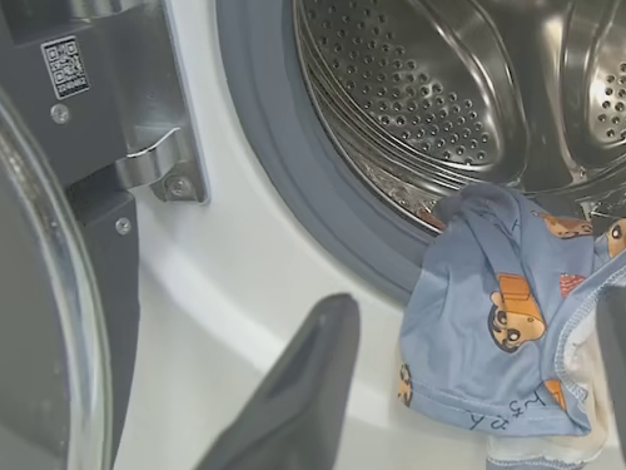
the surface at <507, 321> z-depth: 32.4 cm
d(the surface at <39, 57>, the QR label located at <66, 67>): 1.3 cm
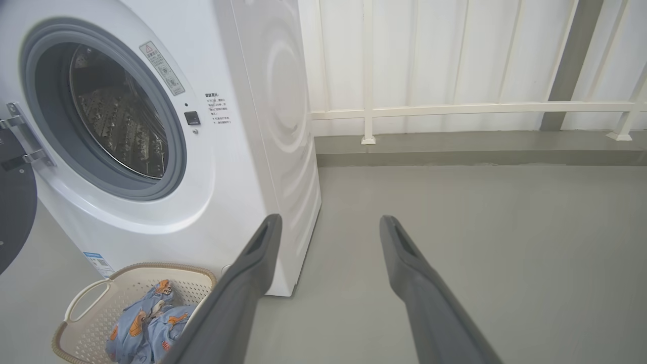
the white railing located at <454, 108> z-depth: 107.8 cm
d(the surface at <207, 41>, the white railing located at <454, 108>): 106.9 cm
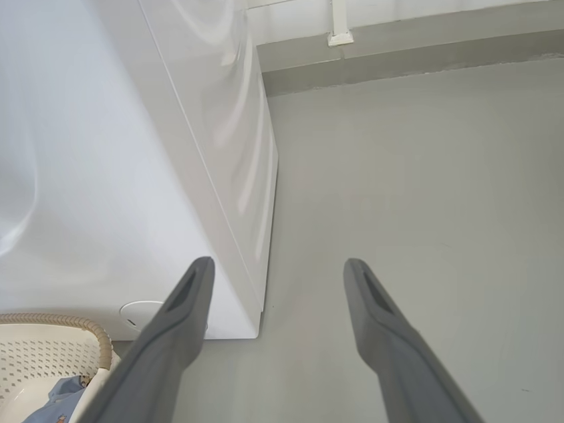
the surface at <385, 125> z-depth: 73.9 cm
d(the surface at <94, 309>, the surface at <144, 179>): 23.7 cm
